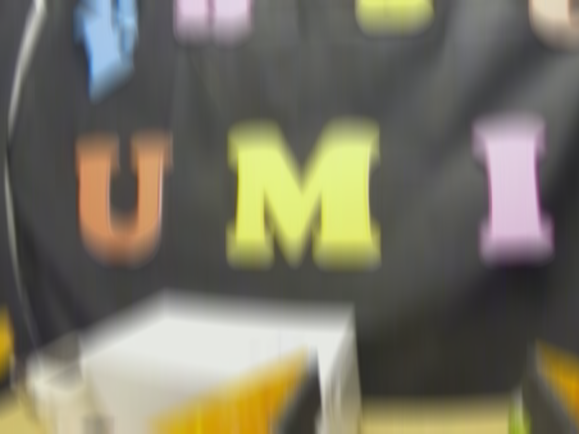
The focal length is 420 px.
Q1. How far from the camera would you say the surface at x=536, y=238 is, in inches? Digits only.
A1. 29.9

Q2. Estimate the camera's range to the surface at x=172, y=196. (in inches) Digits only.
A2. 38.3

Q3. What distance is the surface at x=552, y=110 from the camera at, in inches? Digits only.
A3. 28.8

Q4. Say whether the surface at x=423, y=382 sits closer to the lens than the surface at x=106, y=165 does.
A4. yes

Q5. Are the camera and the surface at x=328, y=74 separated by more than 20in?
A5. yes

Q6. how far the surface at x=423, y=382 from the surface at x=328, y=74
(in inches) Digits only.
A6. 32.9

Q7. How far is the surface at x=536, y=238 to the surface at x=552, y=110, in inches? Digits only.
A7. 13.0

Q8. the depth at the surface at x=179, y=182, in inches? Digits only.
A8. 38.0

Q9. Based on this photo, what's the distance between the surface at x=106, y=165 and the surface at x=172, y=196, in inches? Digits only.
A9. 9.6

